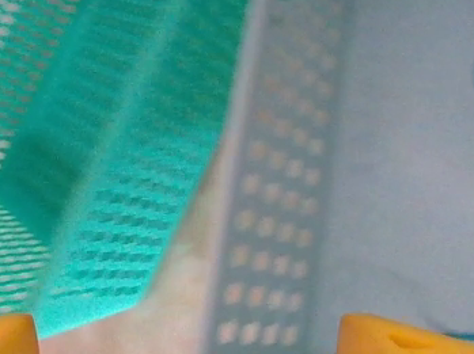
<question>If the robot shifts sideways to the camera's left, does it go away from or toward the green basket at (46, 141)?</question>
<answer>Toward</answer>
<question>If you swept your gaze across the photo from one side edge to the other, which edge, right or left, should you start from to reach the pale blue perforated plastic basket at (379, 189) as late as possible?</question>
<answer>Left</answer>
